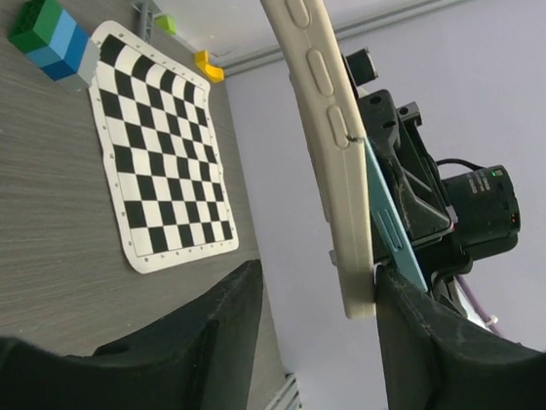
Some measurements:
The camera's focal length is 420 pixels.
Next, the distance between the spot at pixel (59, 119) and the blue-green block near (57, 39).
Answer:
84 mm.
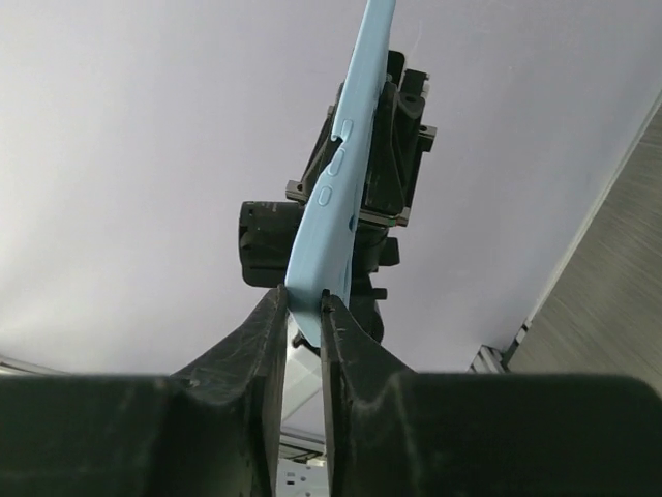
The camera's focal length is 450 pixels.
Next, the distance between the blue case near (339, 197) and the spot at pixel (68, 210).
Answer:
660 mm.
